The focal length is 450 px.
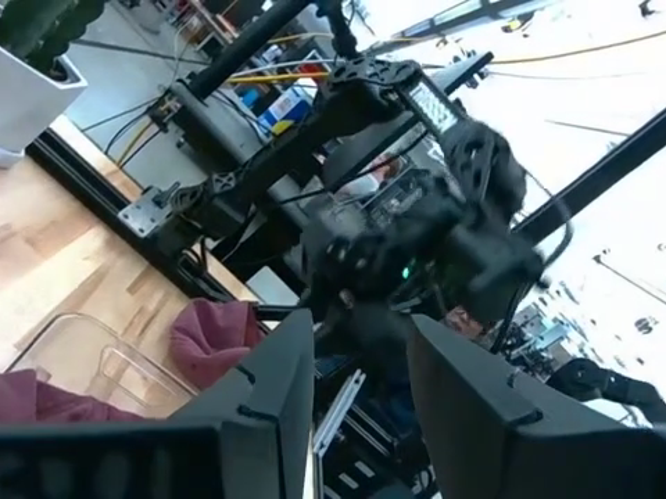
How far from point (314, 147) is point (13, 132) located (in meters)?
0.357

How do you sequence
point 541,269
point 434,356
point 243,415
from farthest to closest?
point 541,269 > point 434,356 > point 243,415

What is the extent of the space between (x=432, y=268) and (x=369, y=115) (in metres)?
0.263

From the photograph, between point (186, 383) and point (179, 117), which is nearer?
point (186, 383)

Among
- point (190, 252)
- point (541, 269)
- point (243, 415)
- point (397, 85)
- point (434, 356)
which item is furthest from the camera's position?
point (190, 252)

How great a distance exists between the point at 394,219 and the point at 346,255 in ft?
0.183

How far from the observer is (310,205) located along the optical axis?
1.023 m

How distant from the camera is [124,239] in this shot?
65.4cm

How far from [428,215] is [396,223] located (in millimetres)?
29

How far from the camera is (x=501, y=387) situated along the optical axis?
0.069m

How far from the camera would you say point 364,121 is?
0.581 meters

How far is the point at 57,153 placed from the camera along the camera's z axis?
0.640m

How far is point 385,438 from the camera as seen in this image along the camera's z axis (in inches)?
32.87

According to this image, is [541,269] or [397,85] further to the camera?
[397,85]

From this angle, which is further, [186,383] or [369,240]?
[186,383]

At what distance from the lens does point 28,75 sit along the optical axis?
0.463 meters

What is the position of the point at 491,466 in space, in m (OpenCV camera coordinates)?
(0.023, 0.032, 0.066)

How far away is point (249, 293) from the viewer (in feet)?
2.703

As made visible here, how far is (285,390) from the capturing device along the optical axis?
67 millimetres

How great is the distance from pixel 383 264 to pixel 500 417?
334 mm

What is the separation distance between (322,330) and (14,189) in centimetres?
42.8

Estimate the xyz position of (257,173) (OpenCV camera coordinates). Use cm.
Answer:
(-10.4, -10.3, 61.3)

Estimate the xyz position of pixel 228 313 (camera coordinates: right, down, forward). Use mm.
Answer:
(-150, 92, 638)
